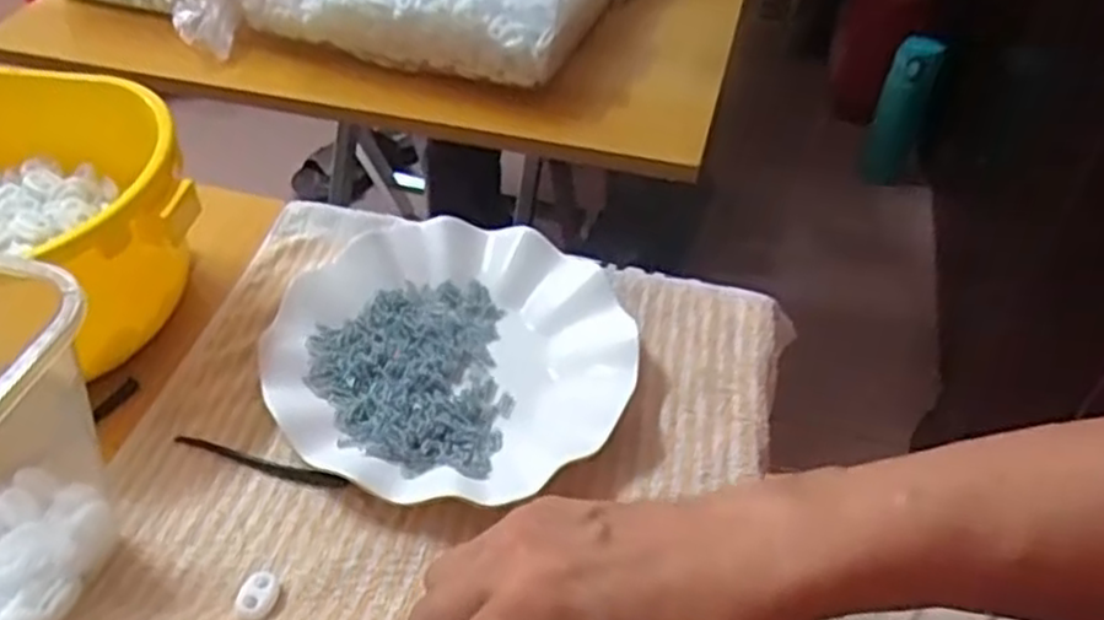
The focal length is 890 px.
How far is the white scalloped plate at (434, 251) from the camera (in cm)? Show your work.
Endpoints: (257, 360), (638, 360)
Physical span ≈ 19.6 cm
Apparent span = 638 - 257 = 381 px
Depth = focal length · physical span / apparent span = 890 · 19.6 / 381 = 45.8 cm
